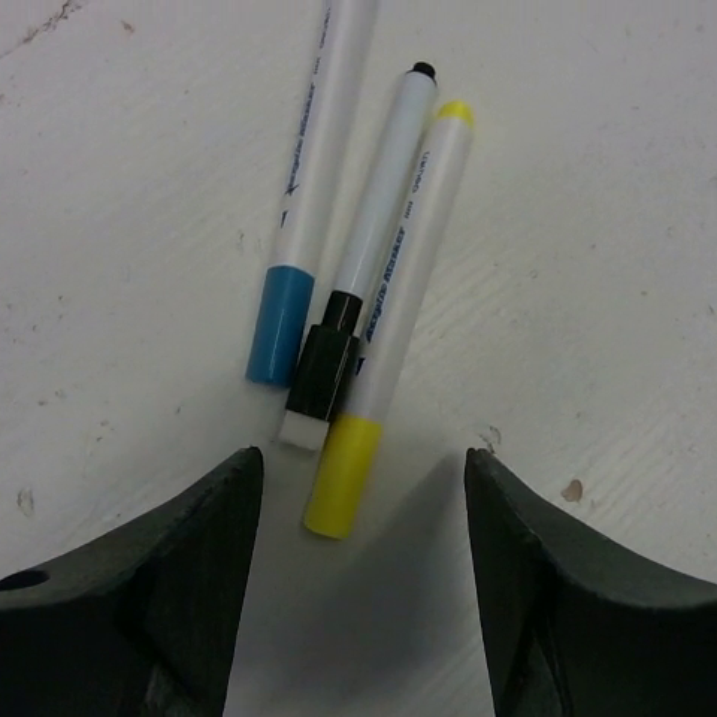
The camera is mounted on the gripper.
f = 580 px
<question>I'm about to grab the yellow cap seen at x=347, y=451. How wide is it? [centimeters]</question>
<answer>1.2cm.</answer>
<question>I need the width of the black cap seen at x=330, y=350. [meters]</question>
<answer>0.014m.</answer>
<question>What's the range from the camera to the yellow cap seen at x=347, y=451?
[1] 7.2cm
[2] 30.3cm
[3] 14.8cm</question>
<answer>[3] 14.8cm</answer>
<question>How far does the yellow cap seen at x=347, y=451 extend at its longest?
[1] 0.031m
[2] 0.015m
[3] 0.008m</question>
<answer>[1] 0.031m</answer>
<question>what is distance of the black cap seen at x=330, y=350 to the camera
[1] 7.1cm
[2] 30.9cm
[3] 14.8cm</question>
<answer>[3] 14.8cm</answer>
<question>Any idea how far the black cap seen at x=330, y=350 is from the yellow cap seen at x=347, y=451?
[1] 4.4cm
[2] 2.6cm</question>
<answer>[2] 2.6cm</answer>
